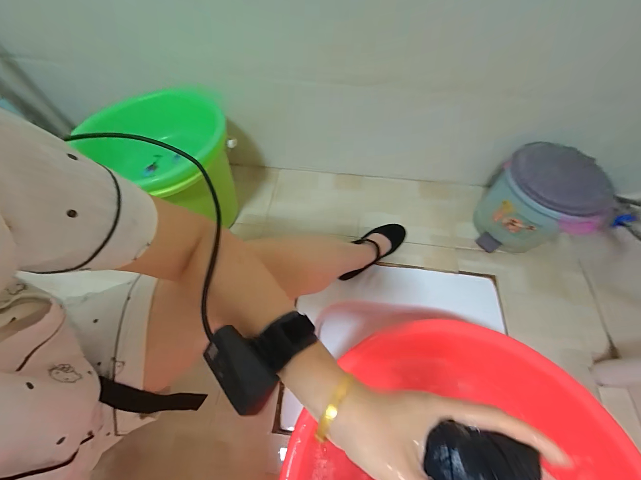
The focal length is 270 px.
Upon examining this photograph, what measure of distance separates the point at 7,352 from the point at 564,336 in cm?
103.8

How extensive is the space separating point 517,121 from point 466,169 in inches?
7.83

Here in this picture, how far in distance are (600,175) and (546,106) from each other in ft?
0.715

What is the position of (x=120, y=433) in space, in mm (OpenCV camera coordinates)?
(-273, 265, 368)

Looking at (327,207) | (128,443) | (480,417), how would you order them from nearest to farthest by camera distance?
(480,417) → (128,443) → (327,207)

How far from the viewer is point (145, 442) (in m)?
0.572

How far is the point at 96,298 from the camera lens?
356 millimetres

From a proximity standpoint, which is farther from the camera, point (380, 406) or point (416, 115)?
point (416, 115)

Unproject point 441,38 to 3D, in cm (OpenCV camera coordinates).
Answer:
(23.2, -38.5, 51.7)

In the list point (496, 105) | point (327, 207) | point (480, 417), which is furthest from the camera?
point (327, 207)

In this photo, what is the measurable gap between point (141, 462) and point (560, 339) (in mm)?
1045

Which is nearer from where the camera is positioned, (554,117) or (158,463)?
(158,463)

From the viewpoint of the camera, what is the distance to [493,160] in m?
0.855

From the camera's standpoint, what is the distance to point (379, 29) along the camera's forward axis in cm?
36.7

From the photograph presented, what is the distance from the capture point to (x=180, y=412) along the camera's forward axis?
59.5 cm

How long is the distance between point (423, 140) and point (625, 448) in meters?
0.772

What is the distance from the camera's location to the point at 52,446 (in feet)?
0.613

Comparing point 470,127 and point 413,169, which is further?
point 413,169

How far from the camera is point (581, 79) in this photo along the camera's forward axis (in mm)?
613

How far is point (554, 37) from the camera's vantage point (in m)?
0.536

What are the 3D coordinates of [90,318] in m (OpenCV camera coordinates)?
(-0.281, 0.097, 0.331)

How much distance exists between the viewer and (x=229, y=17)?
331mm

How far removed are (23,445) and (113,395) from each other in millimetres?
184
